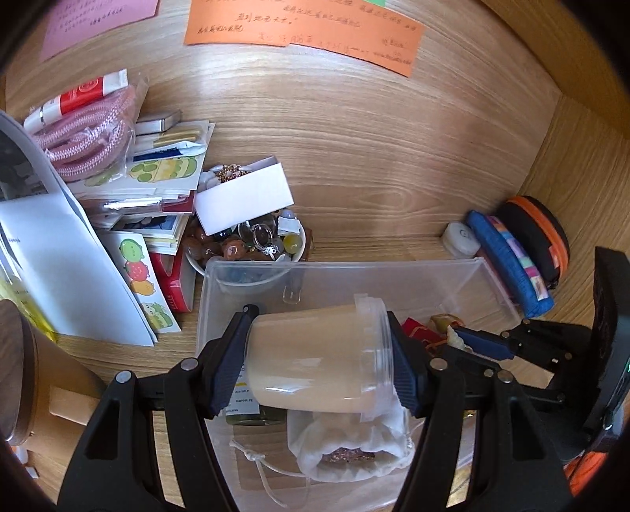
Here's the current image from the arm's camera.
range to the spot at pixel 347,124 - 8.3 in
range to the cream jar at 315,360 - 3.6 in
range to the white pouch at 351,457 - 4.1 in
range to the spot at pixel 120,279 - 4.7 in
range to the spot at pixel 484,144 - 9.8 in
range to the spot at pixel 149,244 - 5.0 in
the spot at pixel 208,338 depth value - 4.8 in
